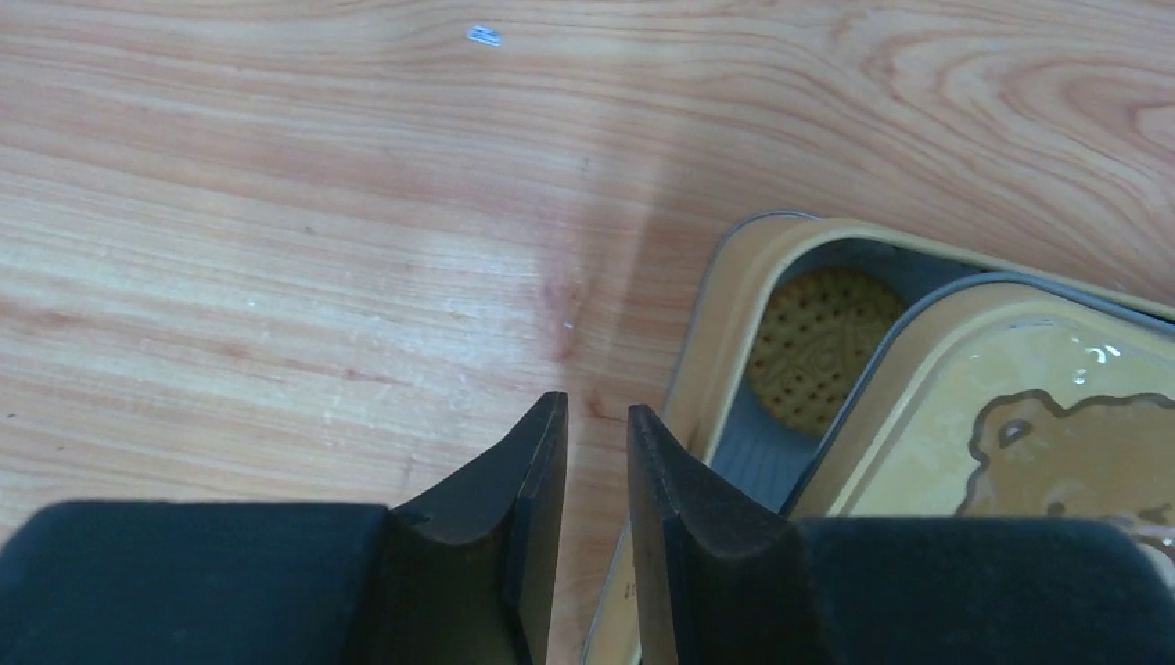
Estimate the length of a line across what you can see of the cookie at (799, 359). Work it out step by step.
Physical span: about 4.6 cm
Edge pixels: (767, 409), (858, 272)
Span in pixels = sqrt((858 - 767)^2 + (409 - 272)^2) = 164 px
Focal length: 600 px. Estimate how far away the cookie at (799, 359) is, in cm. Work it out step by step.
Depth = focal length * physical span / span in pixels = 600 * 4.6 / 164 = 16.8 cm
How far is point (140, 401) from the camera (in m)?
0.190
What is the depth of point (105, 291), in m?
0.182
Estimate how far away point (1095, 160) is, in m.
0.169
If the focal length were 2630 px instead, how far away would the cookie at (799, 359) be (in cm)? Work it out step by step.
Depth = focal length * physical span / span in pixels = 2630 * 4.6 / 164 = 73.8 cm
